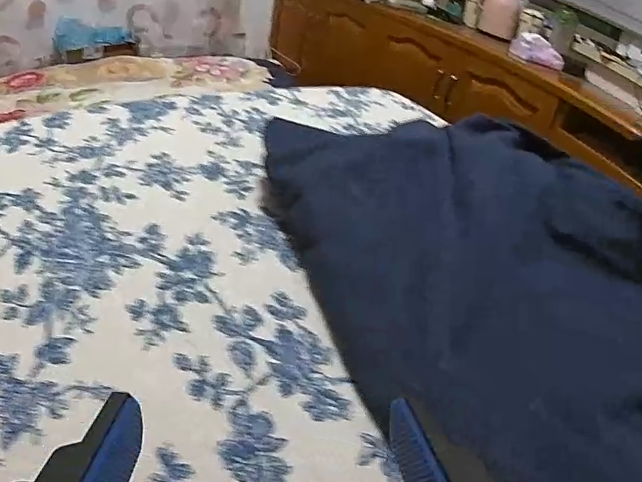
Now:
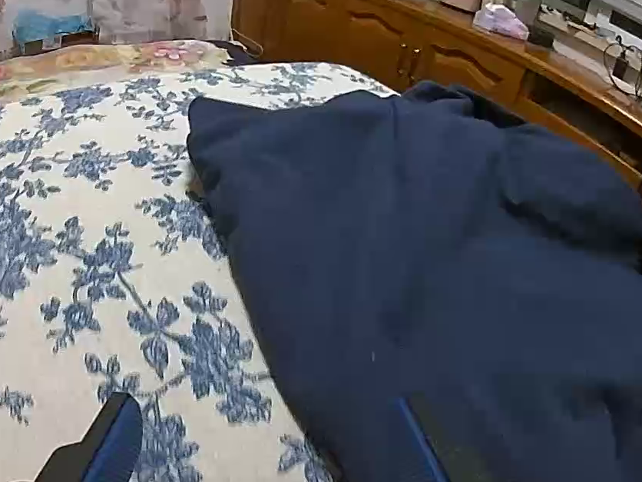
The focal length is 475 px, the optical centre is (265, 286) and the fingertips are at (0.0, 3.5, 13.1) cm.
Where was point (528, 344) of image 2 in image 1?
[576, 359]
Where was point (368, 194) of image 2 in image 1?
[435, 218]
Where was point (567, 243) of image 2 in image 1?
[607, 271]
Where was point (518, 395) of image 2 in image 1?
[566, 403]
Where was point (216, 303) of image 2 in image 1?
[296, 312]
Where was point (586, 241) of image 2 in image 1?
[624, 270]
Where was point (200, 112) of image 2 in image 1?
[278, 134]
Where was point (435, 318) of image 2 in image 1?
[496, 333]
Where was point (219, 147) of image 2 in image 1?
[297, 168]
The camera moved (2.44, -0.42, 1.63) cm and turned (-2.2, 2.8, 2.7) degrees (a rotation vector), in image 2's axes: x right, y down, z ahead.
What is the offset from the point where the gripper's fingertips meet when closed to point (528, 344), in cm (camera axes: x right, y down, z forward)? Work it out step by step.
In image 1: (576, 359)
Lens distortion: too large to triangulate
Depth ≈ 17.1 cm
Right of the camera ≈ 10.7 cm
Down from the camera ≈ 2.3 cm
Offset = (right, down, depth) - fingertips = (10.7, 2.3, 17.1) - (0.0, 3.5, 13.1) = (10.7, -1.2, 4.0) cm
If I closed now, would that point be between the fingertips? no
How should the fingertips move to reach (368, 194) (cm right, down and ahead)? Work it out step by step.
In image 1: (435, 218)
Lens distortion: too large to triangulate
Depth ≈ 22.1 cm
Right of the camera ≈ 4.9 cm
Down from the camera ≈ -4.4 cm
Offset = (right, down, depth) - fingertips = (4.9, -4.4, 22.1) - (0.0, 3.5, 13.1) = (4.9, -7.9, 9.0) cm
If I closed now, would that point be between the fingertips? no
